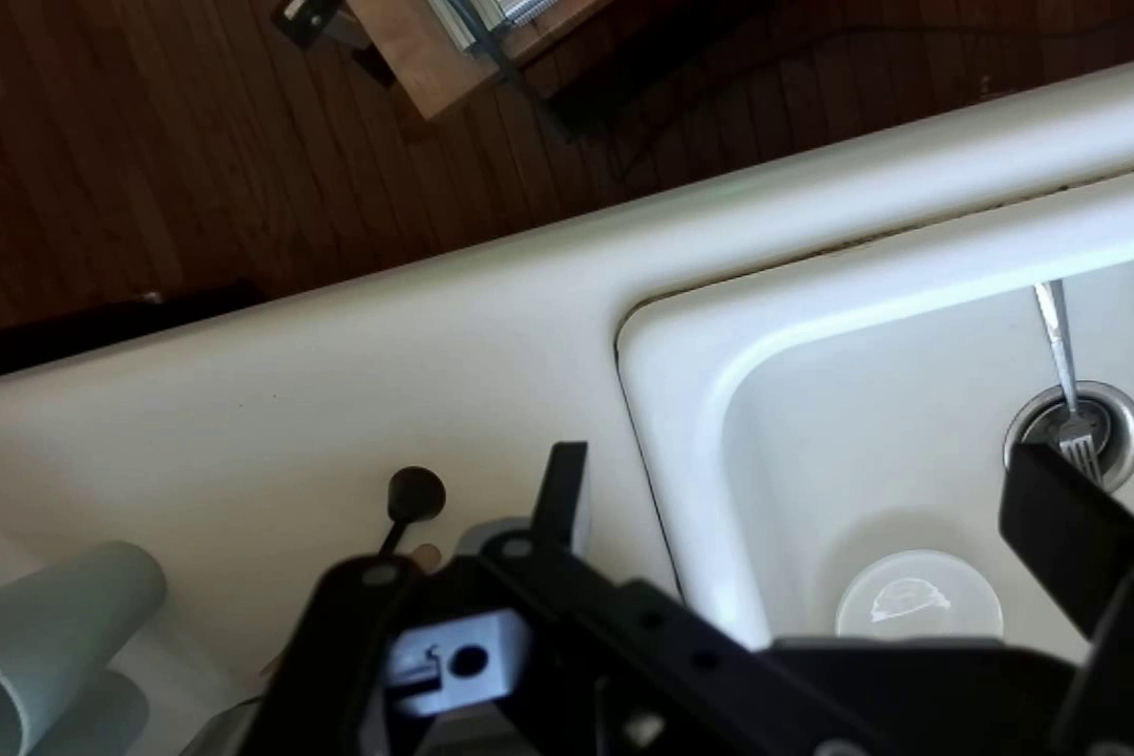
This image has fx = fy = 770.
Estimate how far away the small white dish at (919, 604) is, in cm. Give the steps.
True span ≈ 12.8 cm
Edges: (844, 596), (995, 592)
Span in the image = √((995 - 844)² + (596 - 592)²) = 151 px
Depth = focal length × true span / span in the image = 770 × 12.8 / 151 = 65.3 cm
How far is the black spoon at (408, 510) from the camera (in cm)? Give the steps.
True span ≈ 3.1 cm
Edges: (386, 508), (439, 514)
Span in the image = √((439 - 386)² + (514 - 508)²) = 53 px
Depth = focal length × true span / span in the image = 770 × 3.1 / 53 = 45.0 cm
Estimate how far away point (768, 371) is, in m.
0.61
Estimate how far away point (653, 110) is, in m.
1.28
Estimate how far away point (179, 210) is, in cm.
135.7
